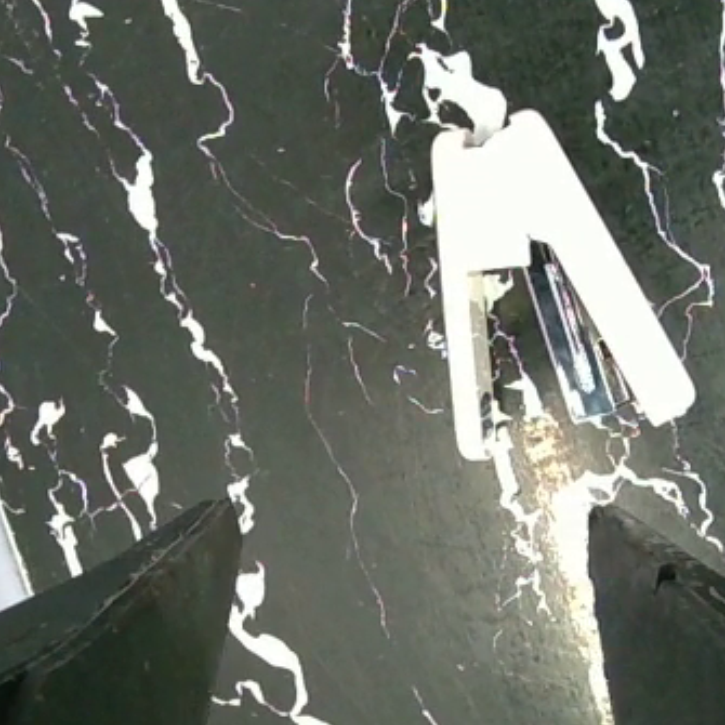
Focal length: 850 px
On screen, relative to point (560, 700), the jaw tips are higher.
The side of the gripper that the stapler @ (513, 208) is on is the right.
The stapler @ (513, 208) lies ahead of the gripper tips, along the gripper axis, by 131 mm.
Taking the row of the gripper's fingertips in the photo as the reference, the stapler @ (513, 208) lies above it.
